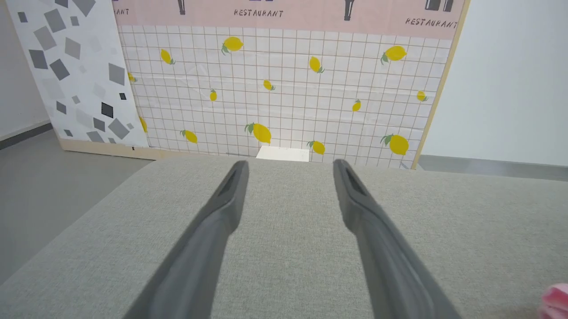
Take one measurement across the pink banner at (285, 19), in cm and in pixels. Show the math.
True size ≈ 121.9 cm
Endpoints: (116, 19), (458, 19)
Size in the image = 458 - 116 = 342 px
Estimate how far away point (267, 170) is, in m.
0.418
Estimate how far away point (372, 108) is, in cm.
84.9
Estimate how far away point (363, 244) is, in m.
0.075
